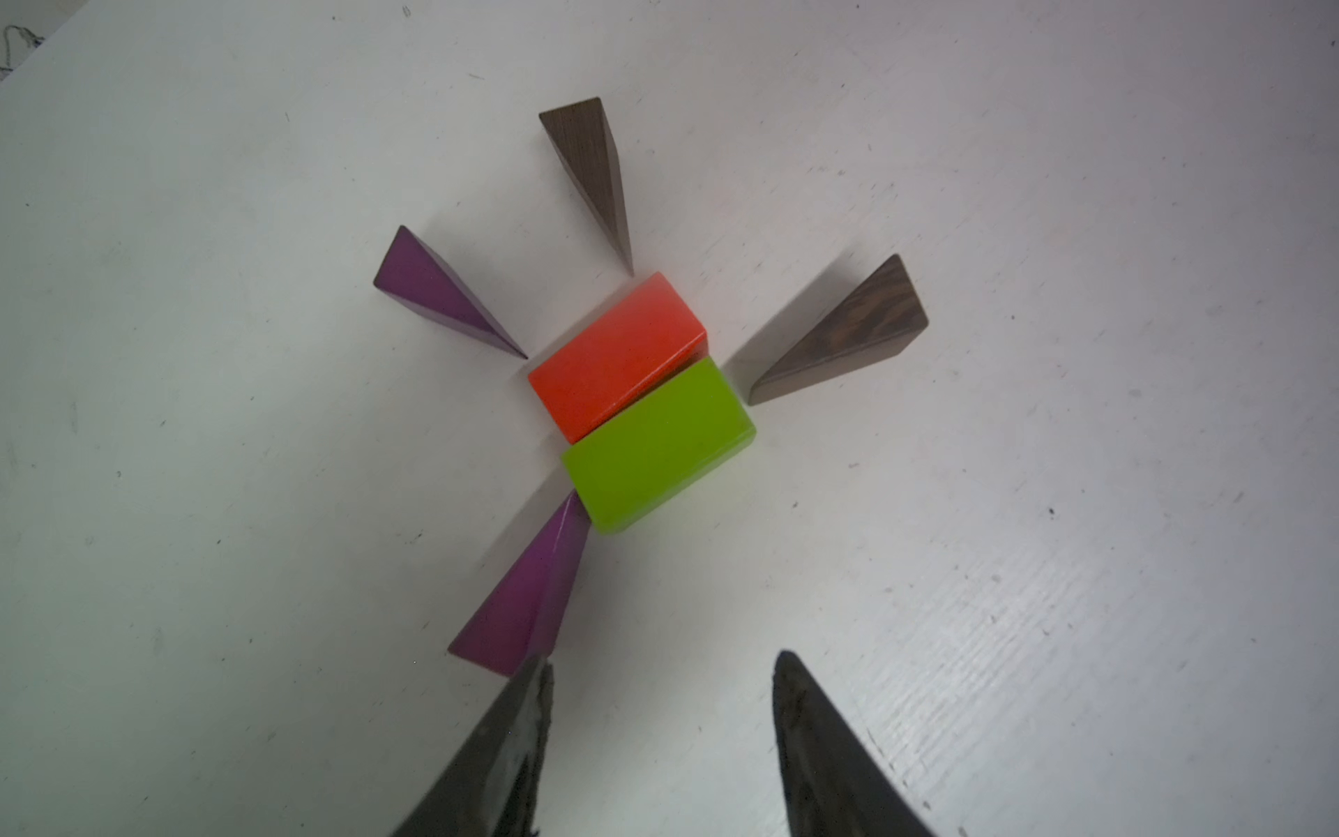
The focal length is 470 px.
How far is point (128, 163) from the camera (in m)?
0.26
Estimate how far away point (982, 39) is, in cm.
19.6
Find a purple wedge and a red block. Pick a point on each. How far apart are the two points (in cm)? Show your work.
Purple wedge: pixel (441, 298), depth ~ 17.9 cm
Red block: pixel (615, 353), depth ~ 16.3 cm
Gap in the image plane ~ 7.1 cm
Depth gap = 17.9 - 16.3 = 1.6 cm
Distance = sqrt(gap in the image plane**2 + depth gap**2) = sqrt(7.1**2 + 1.6**2) = 7.3 cm
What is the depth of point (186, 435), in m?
0.22
